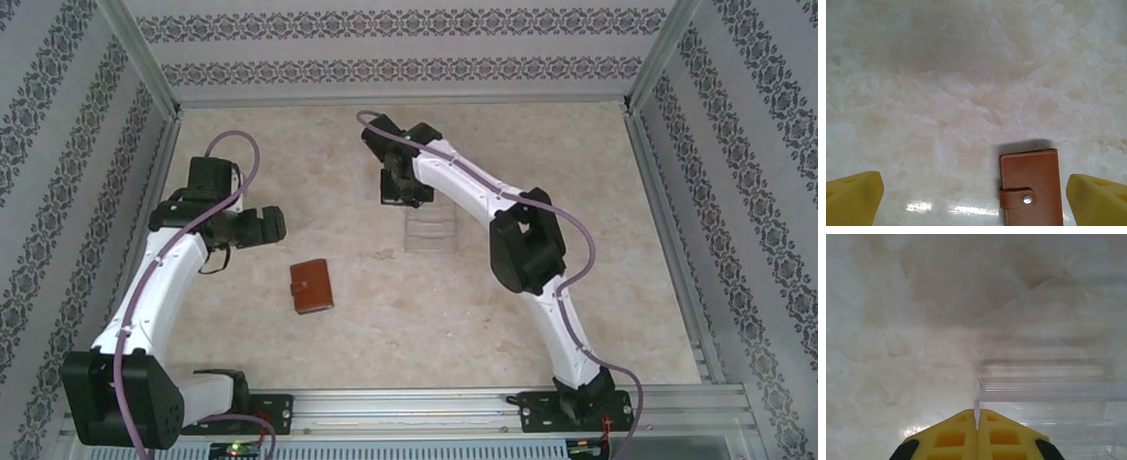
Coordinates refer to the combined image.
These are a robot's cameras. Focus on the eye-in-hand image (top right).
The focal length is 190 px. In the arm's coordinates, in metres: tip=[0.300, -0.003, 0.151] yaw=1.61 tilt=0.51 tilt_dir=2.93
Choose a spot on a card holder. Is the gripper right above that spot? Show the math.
Card holder: at (1030, 188)
Going straight down, the gripper lands at: (958, 146)
Offset right in the image ~ 0.084 m
Offset up in the image ~ -0.048 m
Image right, in the arm's axes = (cos(yaw), sin(yaw)) = (cos(1.61), sin(1.61)) = (-0.039, 0.999)
Image up, in the arm's axes = (-sin(yaw), cos(yaw)) = (-0.999, -0.039)
Move = offset right * image right + offset up * image up = 0.084 * (-0.039, 0.999) + (-0.048) * (-0.999, -0.039) = (0.045, 0.086) m
New position = tip + move = (0.300, -0.003) + (0.045, 0.086) = (0.345, 0.083) m
Distance to move = sqrt(0.045**2 + 0.086**2) = 0.097 m
Lined up (within 0.02 m)? 0.097 >= 0.02, so no
